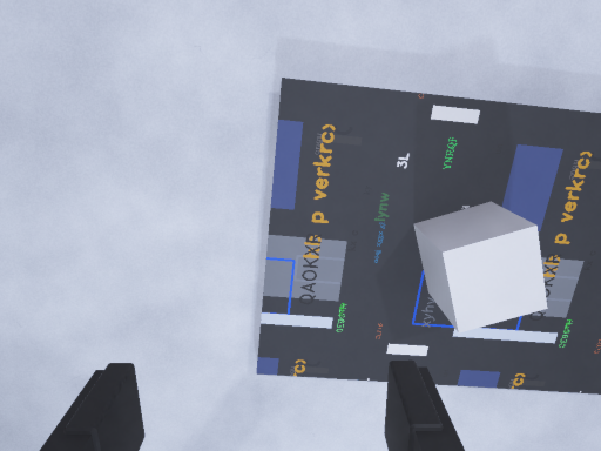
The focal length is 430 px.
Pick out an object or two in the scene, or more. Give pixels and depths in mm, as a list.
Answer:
- book [369,248]: 194 mm
- block [481,266]: 160 mm

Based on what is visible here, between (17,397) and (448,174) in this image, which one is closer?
(448,174)

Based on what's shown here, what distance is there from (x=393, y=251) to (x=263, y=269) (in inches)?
2.45

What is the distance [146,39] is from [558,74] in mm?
175

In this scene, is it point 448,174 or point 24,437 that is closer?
point 448,174

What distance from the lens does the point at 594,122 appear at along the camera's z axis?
182 millimetres

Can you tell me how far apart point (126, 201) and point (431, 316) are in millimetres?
153

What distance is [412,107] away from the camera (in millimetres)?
177

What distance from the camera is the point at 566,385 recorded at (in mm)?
222

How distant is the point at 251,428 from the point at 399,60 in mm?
200

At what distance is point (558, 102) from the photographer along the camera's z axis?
19.0 cm

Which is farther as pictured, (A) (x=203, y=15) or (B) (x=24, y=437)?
(B) (x=24, y=437)

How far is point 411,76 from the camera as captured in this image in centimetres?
18.3

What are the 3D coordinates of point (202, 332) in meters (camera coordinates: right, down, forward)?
(-0.049, 0.054, 0.215)

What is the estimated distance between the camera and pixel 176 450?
23.6cm

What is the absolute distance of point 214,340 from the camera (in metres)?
0.217

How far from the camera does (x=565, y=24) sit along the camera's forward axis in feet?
0.591

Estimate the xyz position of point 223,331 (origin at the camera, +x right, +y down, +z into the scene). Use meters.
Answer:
(-0.039, 0.054, 0.216)
